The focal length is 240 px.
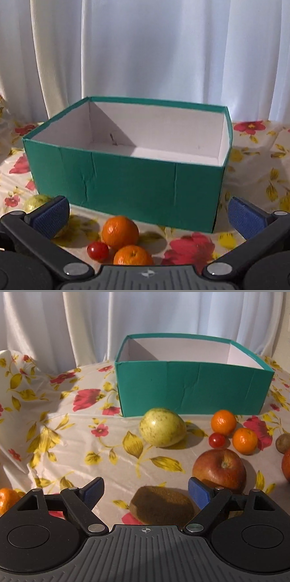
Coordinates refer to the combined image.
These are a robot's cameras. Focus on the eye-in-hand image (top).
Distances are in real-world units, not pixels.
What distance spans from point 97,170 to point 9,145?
0.36 meters

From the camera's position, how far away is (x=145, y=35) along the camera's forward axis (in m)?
0.53

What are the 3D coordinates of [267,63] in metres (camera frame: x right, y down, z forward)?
(0.294, -0.194, 0.508)

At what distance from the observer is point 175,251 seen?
0.28m

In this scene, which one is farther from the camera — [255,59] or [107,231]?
[255,59]

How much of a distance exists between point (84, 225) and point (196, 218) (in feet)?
0.51

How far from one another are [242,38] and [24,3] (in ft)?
1.87

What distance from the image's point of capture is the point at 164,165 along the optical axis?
0.890 feet

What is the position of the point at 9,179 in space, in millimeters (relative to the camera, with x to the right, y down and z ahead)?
(-264, 67, 419)

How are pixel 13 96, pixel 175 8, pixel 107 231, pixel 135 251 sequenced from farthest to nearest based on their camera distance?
pixel 13 96 > pixel 175 8 > pixel 107 231 > pixel 135 251

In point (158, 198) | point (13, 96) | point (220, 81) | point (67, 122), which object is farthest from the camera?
point (13, 96)

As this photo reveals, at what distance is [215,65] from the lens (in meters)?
0.55

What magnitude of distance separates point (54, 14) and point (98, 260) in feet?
1.74

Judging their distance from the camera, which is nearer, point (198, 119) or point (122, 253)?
point (122, 253)

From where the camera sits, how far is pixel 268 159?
454mm

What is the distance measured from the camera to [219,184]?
10.35 inches

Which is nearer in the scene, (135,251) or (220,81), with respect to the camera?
(135,251)

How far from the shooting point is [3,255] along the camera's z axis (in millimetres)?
56

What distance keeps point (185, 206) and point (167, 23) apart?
1.372 feet

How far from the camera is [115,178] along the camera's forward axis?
302 mm

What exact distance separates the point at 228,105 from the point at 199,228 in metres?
0.39

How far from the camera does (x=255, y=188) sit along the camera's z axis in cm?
38.1

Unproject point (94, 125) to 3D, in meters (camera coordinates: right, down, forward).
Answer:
(-0.110, -0.043, 0.527)
